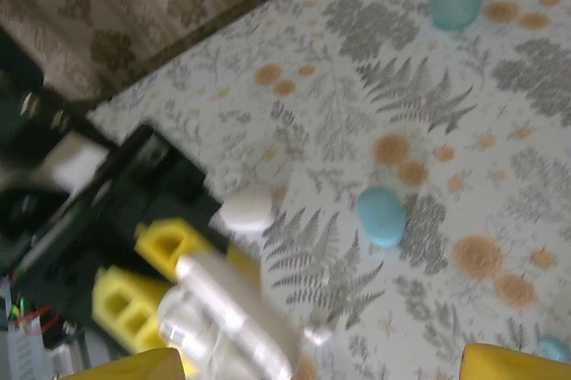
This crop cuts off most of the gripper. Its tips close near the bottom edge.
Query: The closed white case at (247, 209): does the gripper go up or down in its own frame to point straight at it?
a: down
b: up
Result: a
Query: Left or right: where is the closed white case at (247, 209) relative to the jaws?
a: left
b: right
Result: a
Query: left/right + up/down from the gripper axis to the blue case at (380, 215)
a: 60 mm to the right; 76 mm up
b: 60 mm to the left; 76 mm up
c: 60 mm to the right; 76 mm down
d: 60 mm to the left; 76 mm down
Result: c
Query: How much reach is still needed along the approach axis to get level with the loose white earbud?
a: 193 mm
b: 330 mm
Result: a
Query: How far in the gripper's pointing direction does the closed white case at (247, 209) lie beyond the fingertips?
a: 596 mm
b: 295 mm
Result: b
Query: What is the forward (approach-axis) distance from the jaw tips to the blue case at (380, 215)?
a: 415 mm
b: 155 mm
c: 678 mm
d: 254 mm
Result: d
